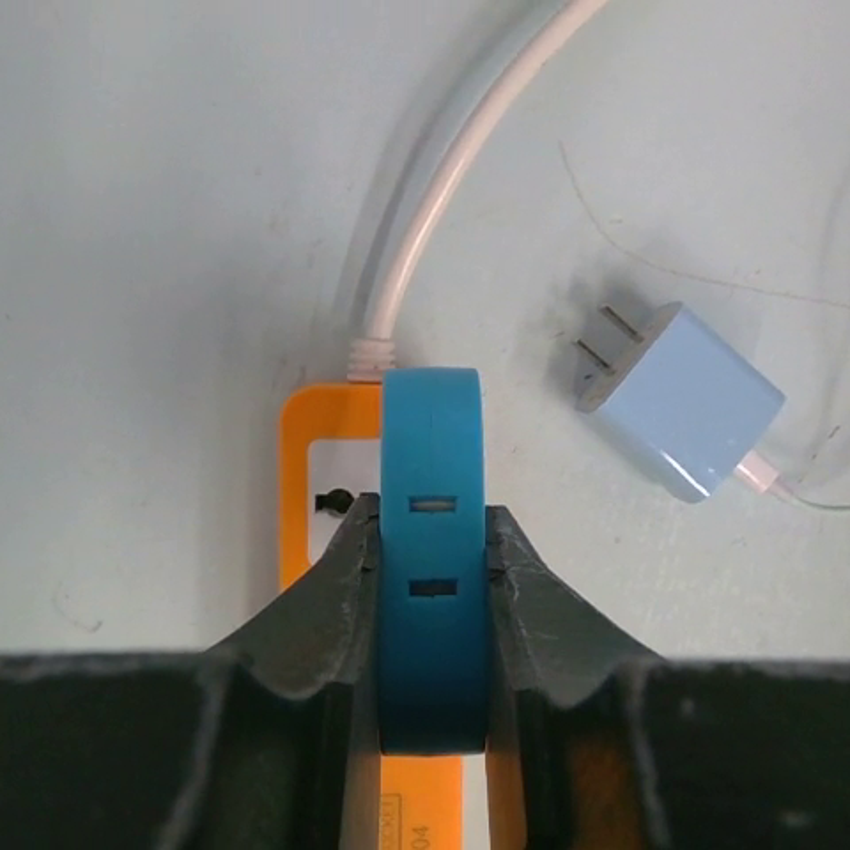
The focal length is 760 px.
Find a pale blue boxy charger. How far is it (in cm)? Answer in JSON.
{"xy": [687, 397], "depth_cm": 21.2}
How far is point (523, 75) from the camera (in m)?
0.214
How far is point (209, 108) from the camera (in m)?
0.217
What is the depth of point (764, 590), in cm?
24.8
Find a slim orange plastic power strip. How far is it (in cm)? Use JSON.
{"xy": [316, 463], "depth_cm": 19.8}
